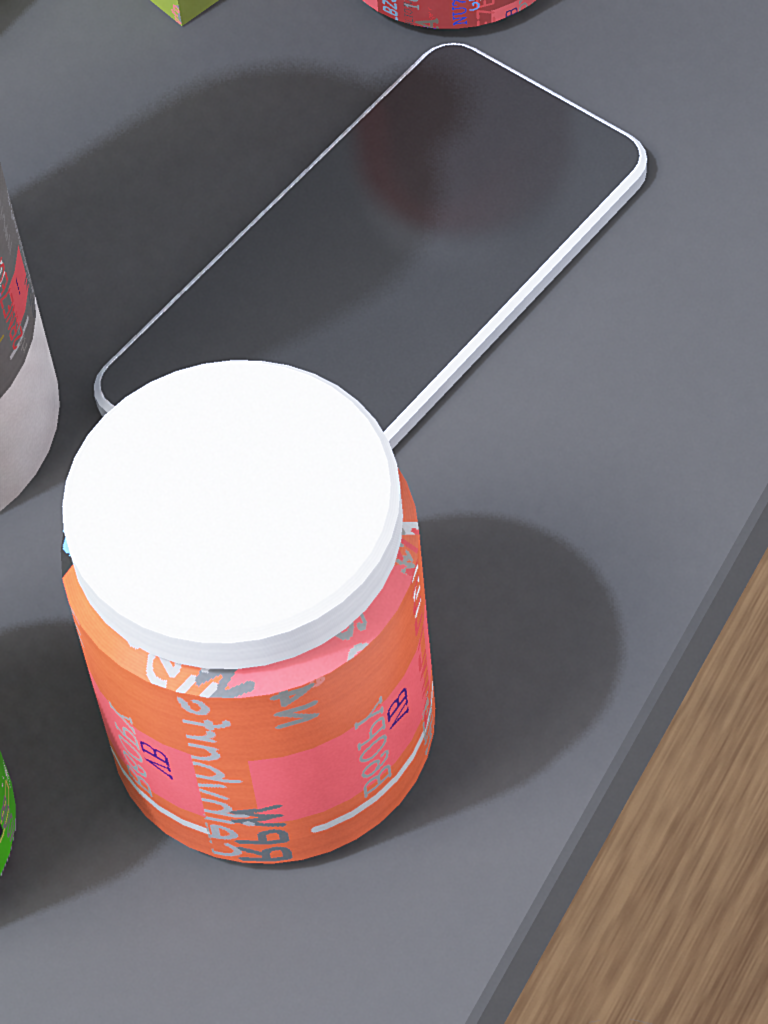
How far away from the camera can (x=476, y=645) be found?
734 mm

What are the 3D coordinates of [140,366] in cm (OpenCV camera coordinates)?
(-6.5, -3.9, 77.8)

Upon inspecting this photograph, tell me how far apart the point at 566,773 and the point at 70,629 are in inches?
5.23

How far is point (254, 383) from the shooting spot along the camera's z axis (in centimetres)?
65.2

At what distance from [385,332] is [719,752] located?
899mm

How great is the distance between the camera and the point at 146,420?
0.65m

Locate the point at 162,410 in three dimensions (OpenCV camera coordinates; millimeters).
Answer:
(-49, -23, 649)

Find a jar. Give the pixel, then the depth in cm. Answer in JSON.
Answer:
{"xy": [251, 609], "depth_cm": 61.9}

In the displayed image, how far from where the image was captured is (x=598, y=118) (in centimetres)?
81.6

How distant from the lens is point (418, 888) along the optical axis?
698 millimetres

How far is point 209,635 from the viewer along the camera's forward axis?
2.026ft

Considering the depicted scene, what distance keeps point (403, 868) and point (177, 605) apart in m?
0.12

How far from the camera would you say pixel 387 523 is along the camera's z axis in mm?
630

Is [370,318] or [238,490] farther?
[370,318]

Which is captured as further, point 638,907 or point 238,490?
point 638,907

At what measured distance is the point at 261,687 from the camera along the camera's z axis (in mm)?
630

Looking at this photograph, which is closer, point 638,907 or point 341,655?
point 341,655
